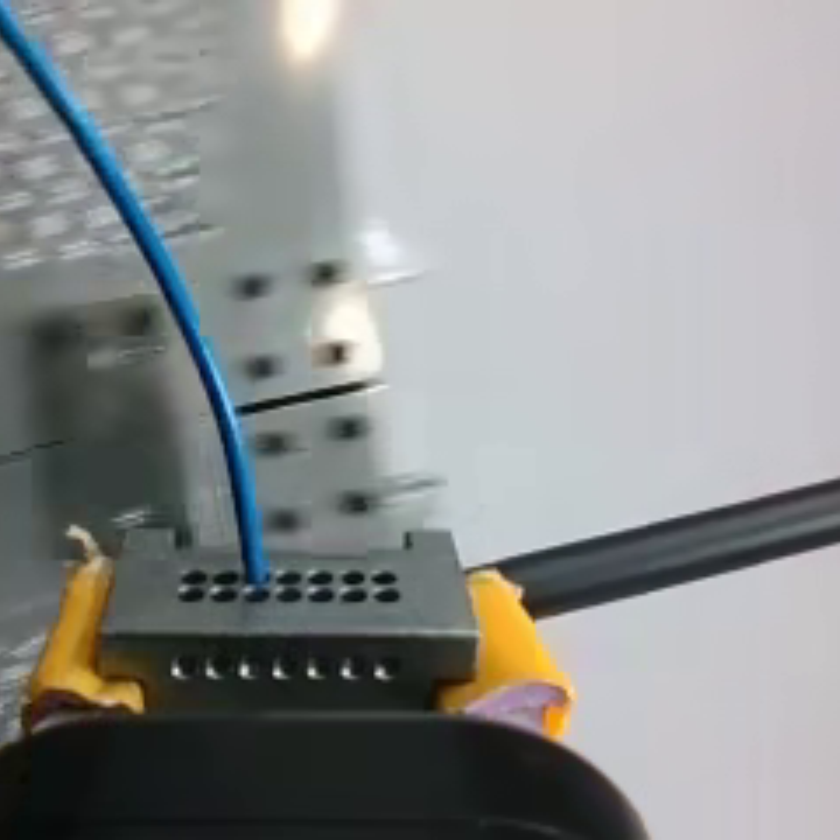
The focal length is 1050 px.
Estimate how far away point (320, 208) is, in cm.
39.7
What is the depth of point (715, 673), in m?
0.485
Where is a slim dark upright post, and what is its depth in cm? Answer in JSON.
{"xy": [754, 526], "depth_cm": 48.2}
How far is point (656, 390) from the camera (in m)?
0.464
